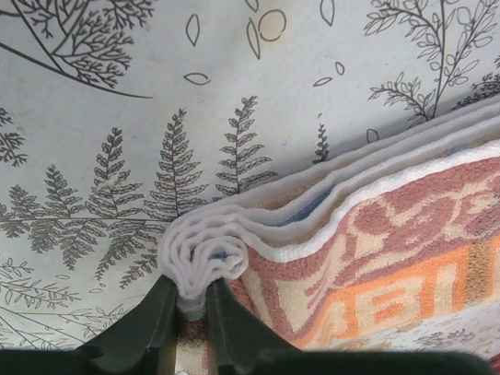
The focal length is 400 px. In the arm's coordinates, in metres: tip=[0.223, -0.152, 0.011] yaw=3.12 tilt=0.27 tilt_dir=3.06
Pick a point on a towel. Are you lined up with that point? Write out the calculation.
Towel: pixel (425, 228)
Spot straight below the gripper: (185, 255)
Offset right in the picture ≈ 0.095 m
Offset up in the picture ≈ 0.007 m
Picture right, in the arm's axes = (cos(yaw), sin(yaw)) = (cos(3.12), sin(3.12)) = (-1.000, 0.022)
Picture up, in the arm's axes = (-sin(yaw), cos(yaw)) = (-0.022, -1.000)
Move = offset right · picture right + offset up · picture up = 0.095 · (-1.000, 0.022) + 0.007 · (-0.022, -1.000) = (-0.095, -0.005) m
New position = tip + move = (0.223, -0.152) + (-0.095, -0.005) = (0.128, -0.157) m
Distance to move = √((-0.095)² + (-0.005)²) = 0.095 m
Lined up (within 0.02 m)? 0.095 ≥ 0.02, so no
